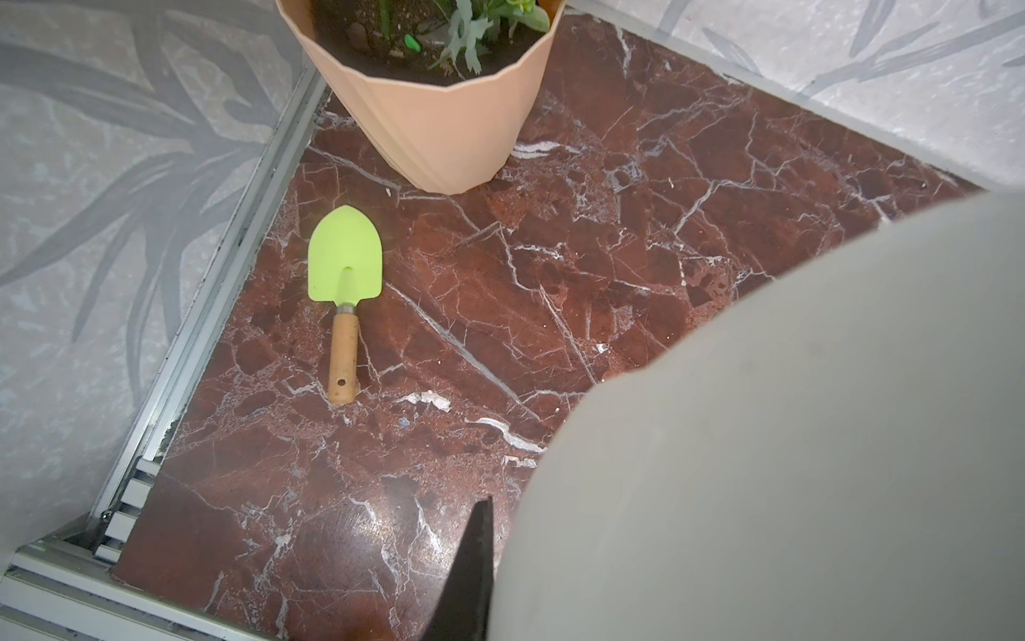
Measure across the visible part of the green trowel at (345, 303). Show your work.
Actual size ≈ 19.2 cm
Edges: (345, 205), (345, 403)
Size in pixels = 403 - 205 = 198 px
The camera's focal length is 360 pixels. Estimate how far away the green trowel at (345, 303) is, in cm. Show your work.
Depth = focal length × actual size / size in pixels = 360 × 19.2 / 198 = 34.9 cm
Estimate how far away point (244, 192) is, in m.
0.424
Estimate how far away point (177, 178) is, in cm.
34.6
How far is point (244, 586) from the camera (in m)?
0.335
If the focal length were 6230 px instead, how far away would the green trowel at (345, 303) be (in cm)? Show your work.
Depth = focal length × actual size / size in pixels = 6230 × 19.2 / 198 = 604.1 cm
